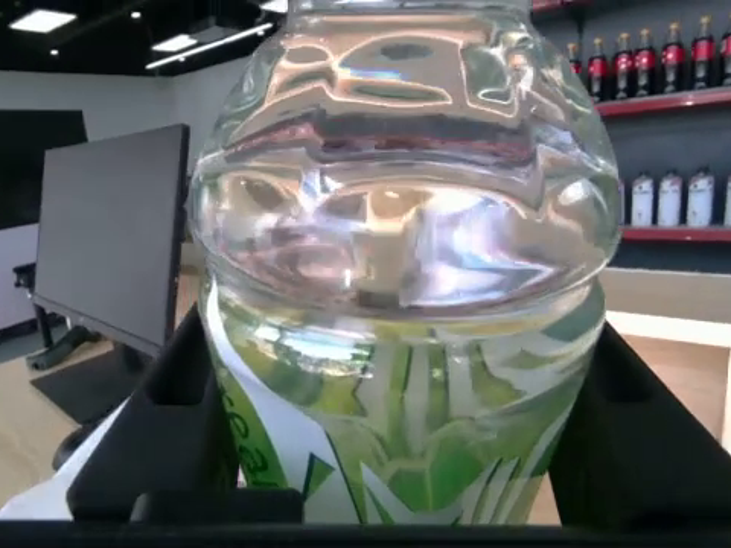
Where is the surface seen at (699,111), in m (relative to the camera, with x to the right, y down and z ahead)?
(1.199, -0.583, 1.820)

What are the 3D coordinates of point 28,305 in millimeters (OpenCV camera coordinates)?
(-816, 76, 1169)

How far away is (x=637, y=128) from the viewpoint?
196.1 centimetres

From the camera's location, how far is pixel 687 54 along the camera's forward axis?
1667 mm

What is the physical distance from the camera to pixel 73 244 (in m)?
0.768

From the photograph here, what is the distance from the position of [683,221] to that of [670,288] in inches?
65.65

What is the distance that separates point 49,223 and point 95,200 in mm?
204

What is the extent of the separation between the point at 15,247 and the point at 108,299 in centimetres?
64.9

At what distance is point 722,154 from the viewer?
1.835 metres

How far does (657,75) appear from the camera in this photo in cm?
172.5

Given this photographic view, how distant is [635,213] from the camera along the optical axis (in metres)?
1.885

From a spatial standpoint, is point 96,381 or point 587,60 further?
point 587,60

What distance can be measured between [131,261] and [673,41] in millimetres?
1868

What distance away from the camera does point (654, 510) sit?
6.5 cm

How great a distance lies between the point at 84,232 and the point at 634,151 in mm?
1997

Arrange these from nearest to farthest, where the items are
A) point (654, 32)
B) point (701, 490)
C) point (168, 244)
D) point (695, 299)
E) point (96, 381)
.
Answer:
point (701, 490) → point (695, 299) → point (168, 244) → point (96, 381) → point (654, 32)

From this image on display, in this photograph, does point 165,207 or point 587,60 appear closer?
point 165,207

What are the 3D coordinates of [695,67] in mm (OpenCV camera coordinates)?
(1073, -674, 1651)

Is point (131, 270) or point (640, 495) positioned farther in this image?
point (131, 270)

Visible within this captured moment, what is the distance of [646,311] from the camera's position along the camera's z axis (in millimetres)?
376

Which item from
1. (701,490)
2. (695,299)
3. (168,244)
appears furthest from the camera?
(168,244)

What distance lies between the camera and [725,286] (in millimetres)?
418

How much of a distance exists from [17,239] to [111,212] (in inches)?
25.06
